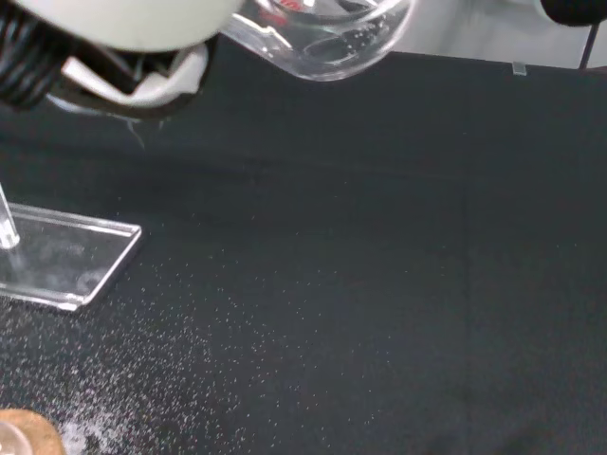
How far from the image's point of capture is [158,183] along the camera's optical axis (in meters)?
0.631

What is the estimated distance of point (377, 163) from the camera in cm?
66.6

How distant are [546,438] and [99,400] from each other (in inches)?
12.32

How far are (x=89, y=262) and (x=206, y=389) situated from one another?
7.22 inches

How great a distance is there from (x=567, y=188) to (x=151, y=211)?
442 mm

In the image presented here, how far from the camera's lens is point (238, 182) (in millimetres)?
634

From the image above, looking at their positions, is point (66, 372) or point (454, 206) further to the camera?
point (454, 206)

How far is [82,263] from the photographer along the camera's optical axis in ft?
1.739

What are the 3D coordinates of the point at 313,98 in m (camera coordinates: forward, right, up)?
(0.791, 0.010, 0.178)

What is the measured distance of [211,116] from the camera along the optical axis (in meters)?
0.751

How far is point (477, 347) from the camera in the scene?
459 mm

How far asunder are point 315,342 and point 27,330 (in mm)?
231

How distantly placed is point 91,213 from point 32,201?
0.224ft

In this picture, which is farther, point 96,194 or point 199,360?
point 96,194

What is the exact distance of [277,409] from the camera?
41.4cm

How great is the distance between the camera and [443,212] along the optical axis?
1.949ft

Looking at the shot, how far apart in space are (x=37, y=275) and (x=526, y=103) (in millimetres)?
629

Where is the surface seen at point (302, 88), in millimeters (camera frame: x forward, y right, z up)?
(814, -6, 197)

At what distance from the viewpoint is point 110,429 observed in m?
0.400

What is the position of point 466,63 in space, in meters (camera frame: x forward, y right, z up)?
(0.882, 0.242, 0.251)

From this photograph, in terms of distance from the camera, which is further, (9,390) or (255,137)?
(255,137)
